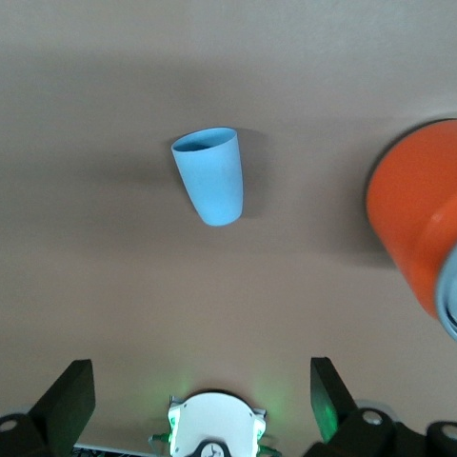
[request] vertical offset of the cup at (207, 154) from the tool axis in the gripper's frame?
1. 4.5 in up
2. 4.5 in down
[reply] 1
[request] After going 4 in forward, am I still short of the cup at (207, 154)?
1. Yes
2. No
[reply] 1
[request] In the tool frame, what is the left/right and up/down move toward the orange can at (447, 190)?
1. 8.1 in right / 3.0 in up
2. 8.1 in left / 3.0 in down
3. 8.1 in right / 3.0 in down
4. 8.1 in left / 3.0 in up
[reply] 1
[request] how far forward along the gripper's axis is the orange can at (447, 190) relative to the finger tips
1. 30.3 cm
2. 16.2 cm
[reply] 2
